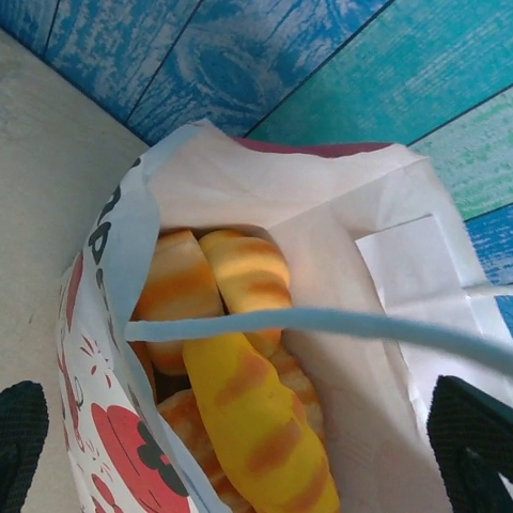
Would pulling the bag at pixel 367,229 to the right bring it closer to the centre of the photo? no
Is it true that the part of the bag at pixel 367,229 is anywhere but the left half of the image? yes
